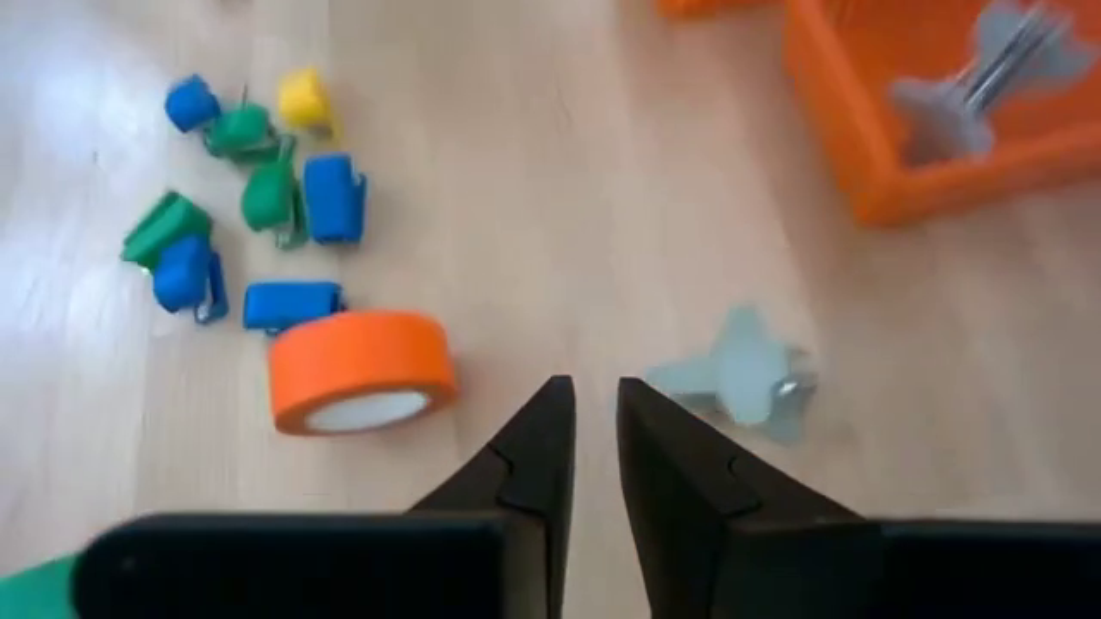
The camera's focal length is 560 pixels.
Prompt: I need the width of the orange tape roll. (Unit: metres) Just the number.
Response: 0.058

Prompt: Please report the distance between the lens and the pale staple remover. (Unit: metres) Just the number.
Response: 0.184

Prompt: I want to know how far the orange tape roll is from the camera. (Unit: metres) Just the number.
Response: 0.166

